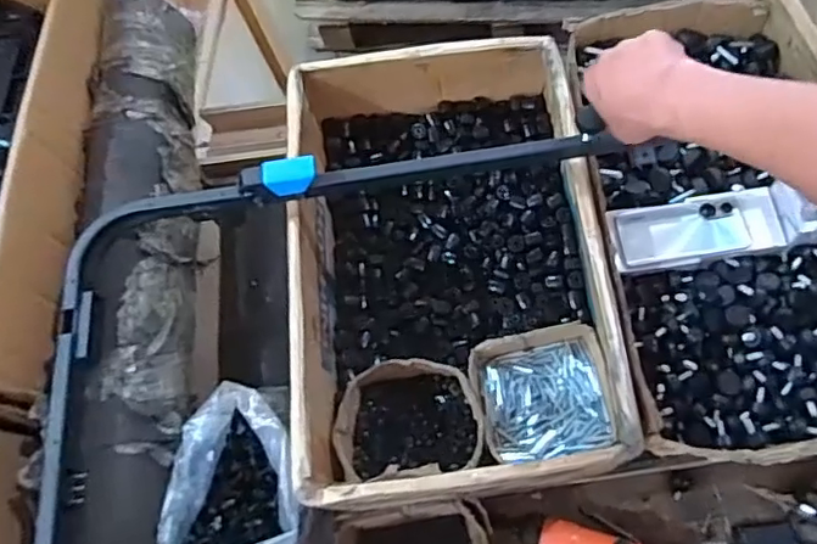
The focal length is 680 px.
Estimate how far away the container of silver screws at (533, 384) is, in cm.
80.4
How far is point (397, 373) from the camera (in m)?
0.769
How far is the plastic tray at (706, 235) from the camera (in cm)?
85.9
